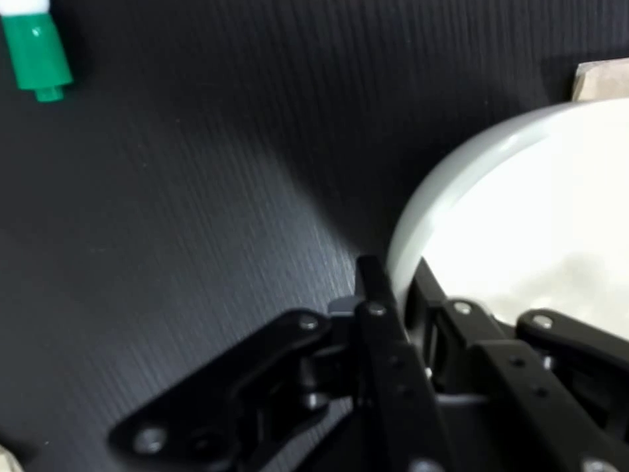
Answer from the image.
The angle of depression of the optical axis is 65°.
